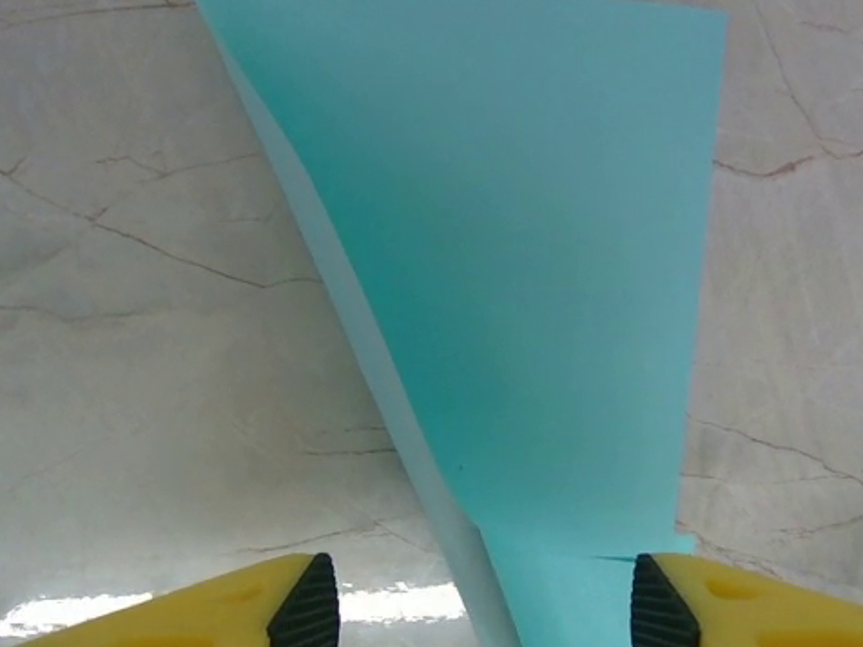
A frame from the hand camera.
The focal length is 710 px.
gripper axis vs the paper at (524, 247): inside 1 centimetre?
No.
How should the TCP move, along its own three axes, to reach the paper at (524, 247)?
Right 0.8 centimetres; up 2.5 centimetres; forward 6.2 centimetres.
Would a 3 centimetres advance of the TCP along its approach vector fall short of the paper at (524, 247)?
Yes.
